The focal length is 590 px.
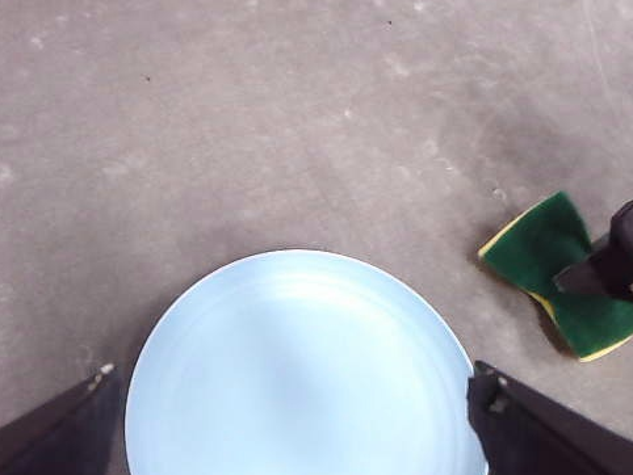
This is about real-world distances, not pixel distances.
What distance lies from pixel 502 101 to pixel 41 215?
38.4cm

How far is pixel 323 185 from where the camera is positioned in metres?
0.445

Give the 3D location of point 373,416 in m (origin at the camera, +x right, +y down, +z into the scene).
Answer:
(0.034, 0.107, 0.354)

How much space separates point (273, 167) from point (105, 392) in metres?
0.339

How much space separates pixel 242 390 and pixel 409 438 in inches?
4.02

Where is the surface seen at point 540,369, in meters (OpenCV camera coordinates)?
(0.148, 0.088, 0.399)

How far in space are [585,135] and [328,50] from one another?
23.2 cm

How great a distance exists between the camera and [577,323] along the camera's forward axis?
1.312ft

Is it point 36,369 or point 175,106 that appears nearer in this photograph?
point 36,369

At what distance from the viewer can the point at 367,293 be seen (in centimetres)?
38.9

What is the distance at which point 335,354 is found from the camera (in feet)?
1.215

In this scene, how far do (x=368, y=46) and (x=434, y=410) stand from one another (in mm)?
325

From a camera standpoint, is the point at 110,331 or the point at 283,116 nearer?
the point at 110,331

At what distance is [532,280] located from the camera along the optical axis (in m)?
0.414

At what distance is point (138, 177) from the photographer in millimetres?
416

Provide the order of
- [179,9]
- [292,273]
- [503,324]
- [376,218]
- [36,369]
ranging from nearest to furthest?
[36,369] → [292,273] → [503,324] → [376,218] → [179,9]

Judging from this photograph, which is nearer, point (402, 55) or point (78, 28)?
point (78, 28)

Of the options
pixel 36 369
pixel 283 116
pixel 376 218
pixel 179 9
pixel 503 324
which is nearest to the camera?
pixel 36 369

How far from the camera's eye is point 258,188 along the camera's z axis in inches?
16.97

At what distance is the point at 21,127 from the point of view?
1.373ft

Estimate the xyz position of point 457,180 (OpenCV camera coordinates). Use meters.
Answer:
(0.110, -0.045, 0.473)

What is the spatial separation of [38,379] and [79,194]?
129 millimetres

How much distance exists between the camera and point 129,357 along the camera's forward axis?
348 mm
